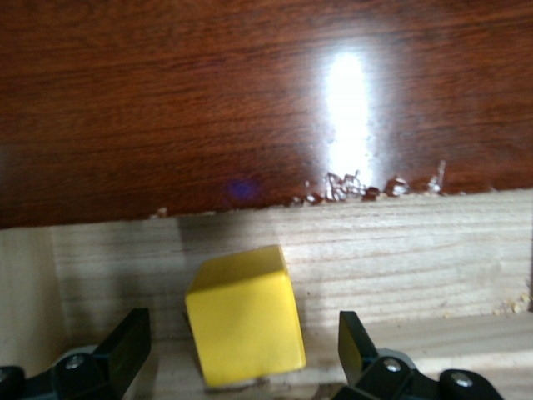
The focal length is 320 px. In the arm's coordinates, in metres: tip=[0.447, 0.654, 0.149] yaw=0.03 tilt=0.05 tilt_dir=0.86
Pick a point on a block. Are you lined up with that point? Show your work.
Block: pixel (244, 324)
Going straight down, the gripper lands at: (247, 318)
Gap right in the picture ≈ -0.001 m
Gap up in the picture ≈ 0.005 m
Picture right, in the arm's axes = (cos(yaw), sin(yaw)) = (cos(0.03), sin(0.03)) = (1.000, 0.030)
Picture up, in the arm's axes = (-sin(yaw), cos(yaw)) = (-0.030, 1.000)
Move = gap right * picture right + gap up * picture up = -0.001 * (1.000, 0.030) + 0.005 * (-0.030, 1.000) = (-0.001, 0.005) m
New position = tip + move = (0.447, 0.654) + (-0.001, 0.005) = (0.446, 0.659) m
Length of the move = sqrt((-0.001)^2 + 0.005^2) = 0.005 m
Lined up (within 0.02 m)? 0.005 < 0.02, so yes
